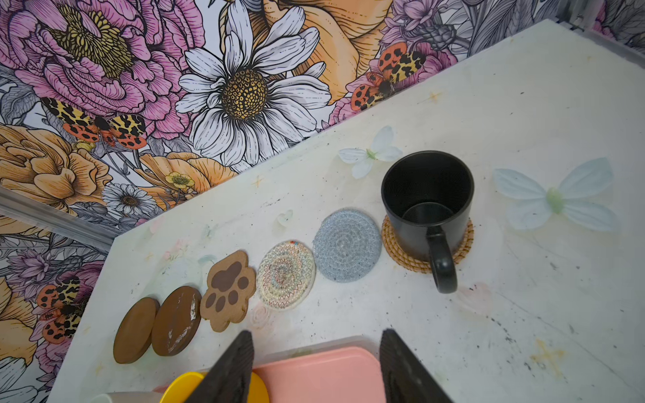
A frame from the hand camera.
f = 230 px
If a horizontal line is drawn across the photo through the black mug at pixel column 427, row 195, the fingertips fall below it.
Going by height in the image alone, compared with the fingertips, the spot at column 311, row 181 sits higher.
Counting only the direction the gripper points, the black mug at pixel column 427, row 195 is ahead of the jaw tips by 20.1 cm.
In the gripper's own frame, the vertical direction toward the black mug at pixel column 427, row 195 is down.
